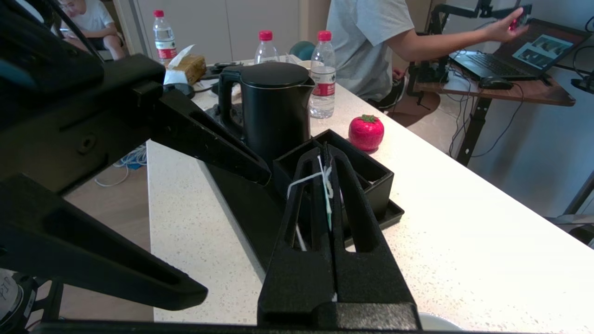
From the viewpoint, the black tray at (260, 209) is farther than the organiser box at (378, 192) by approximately 2.8 in.
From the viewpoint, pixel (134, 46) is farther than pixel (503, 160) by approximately 16.4 in.
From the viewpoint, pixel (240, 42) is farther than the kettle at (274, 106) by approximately 65.1 in.
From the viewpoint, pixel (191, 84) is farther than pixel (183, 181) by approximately 15.5 in.
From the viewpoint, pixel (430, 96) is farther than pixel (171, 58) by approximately 13.0 in.
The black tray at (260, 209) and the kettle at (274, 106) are 6.8 in apart.
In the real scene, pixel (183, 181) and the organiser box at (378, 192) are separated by 14.5 in, point to point.
